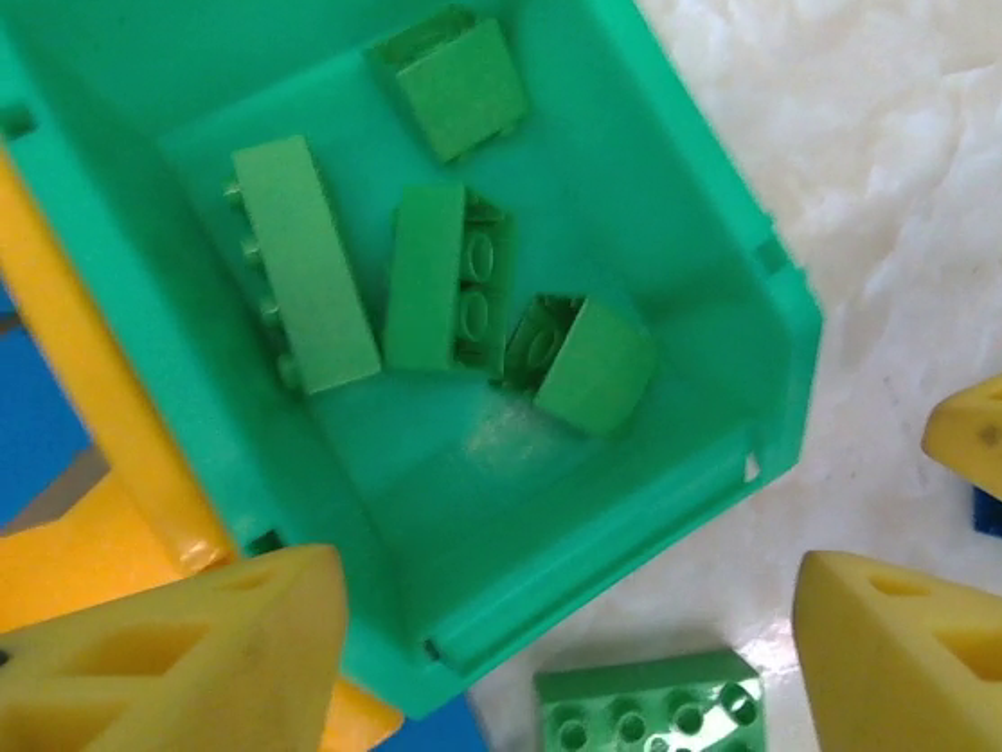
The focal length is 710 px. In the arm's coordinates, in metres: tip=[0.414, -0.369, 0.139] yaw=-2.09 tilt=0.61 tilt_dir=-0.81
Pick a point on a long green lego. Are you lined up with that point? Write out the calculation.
Long green lego: pixel (317, 310)
Going straight down, the gripper lands at: (490, 493)
Error right in the image ~ -0.046 m
Error up in the image ~ 0.048 m
Image right, in the arm's axes = (cos(yaw), sin(yaw)) = (cos(-2.09), sin(-2.09)) = (-0.496, -0.868)
Image up, in the arm's axes = (-sin(yaw), cos(yaw)) = (0.868, -0.496)
Move = error right * image right + error up * image up = -0.046 * (-0.496, -0.868) + 0.048 * (0.868, -0.496) = (0.064, 0.016) m
New position = tip + move = (0.414, -0.369) + (0.064, 0.016) = (0.478, -0.353) m
Distance to move = sqrt(0.064**2 + 0.016**2) = 0.066 m
Lined up (within 0.02 m)? 0.066 >= 0.02, so no
